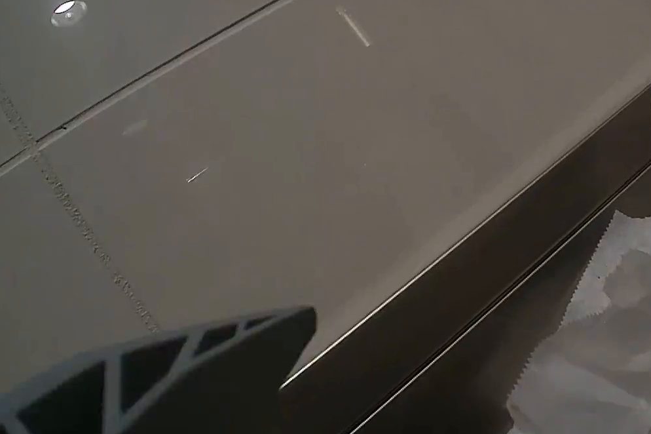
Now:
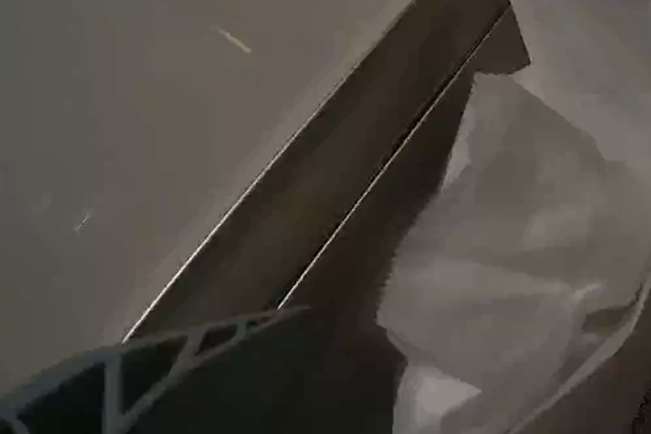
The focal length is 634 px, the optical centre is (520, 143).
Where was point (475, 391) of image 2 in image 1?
out of view
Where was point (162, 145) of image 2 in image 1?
[372, 210]
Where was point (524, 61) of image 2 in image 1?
out of view
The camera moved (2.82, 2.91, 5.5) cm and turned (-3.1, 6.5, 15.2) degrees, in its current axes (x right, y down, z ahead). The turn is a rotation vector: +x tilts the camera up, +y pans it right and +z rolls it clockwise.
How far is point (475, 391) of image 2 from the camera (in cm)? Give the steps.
Same point in image 1: out of view, so can't triangulate
Estimated depth ≈ 15.6 cm
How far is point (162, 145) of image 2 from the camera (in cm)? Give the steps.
Same point in image 1: (372, 210)
Lens distortion: too large to triangulate
Estimated depth ≈ 17.6 cm
